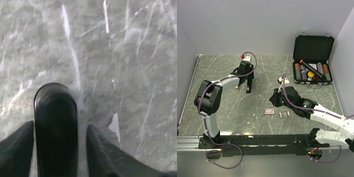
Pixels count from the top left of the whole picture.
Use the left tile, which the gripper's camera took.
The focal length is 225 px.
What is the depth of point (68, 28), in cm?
21.4
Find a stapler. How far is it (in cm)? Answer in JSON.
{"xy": [55, 106], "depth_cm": 14.2}
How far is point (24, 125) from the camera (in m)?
0.134
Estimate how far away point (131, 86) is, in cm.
21.8
